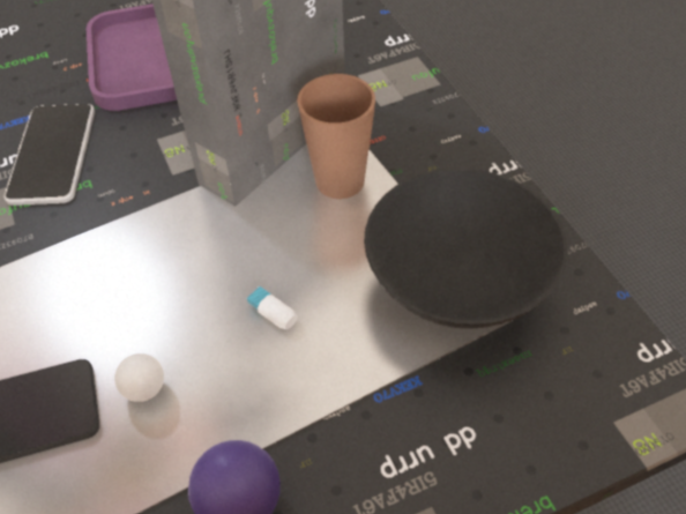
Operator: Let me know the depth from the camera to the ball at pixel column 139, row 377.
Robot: It's 61.9cm away.
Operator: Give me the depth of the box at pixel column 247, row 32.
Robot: Around 66.4cm.
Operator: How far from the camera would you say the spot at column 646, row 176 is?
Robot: 180.9cm.
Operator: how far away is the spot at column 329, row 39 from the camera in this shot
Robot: 77.1cm, roughly.
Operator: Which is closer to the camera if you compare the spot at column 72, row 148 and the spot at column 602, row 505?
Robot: That would be the spot at column 72, row 148.
